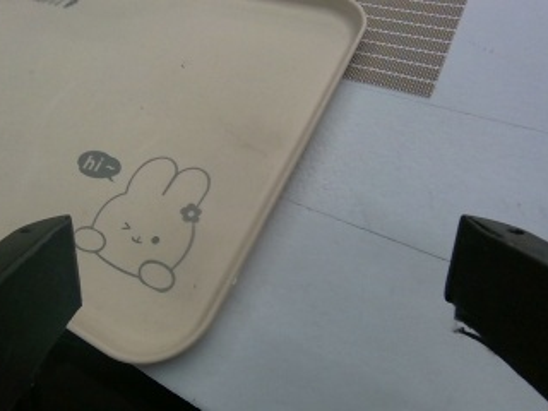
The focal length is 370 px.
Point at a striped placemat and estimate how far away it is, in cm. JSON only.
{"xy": [398, 60], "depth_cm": 23.5}
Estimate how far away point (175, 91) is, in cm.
25.0
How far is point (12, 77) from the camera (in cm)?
28.8
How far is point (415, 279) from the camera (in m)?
0.169
